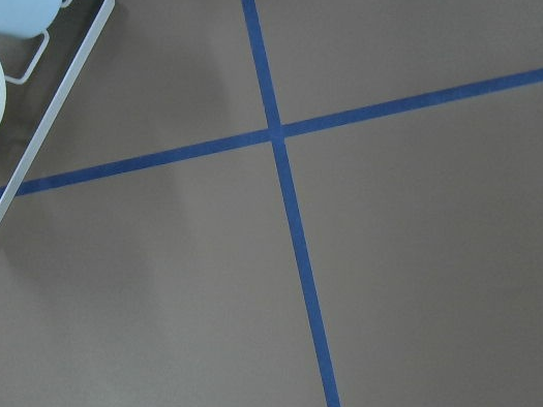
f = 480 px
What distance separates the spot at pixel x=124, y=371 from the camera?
I'd estimate 37.2 centimetres.
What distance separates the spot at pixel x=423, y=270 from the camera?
I'd estimate 36.5 centimetres.
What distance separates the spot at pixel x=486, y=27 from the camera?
I'd estimate 36.4 centimetres.
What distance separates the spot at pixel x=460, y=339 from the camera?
I'd estimate 36.5 centimetres.
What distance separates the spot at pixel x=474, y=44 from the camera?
I'd estimate 36.4 centimetres.
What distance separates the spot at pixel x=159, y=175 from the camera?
I'd estimate 37.1 centimetres.
